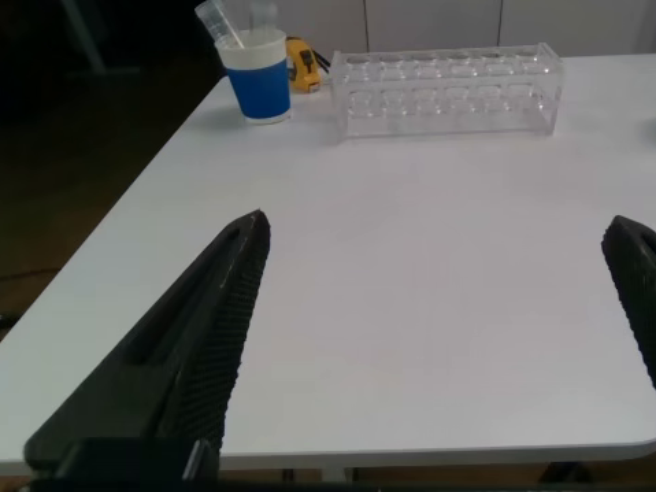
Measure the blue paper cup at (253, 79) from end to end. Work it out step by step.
Real size ~ 9.7 cm
Edges: (250, 32), (256, 122)
Size in pixels = sqrt((256 - 250)**2 + (122 - 32)**2) = 90 px
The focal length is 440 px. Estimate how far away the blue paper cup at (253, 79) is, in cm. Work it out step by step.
Depth = focal length * real size / size in pixels = 440 * 9.7 / 90 = 47.4 cm
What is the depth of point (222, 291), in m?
0.087
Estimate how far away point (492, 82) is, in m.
0.452
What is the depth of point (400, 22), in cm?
130.9
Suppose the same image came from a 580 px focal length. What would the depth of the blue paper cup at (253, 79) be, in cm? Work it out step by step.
Depth = focal length * real size / size in pixels = 580 * 9.7 / 90 = 62.5 cm
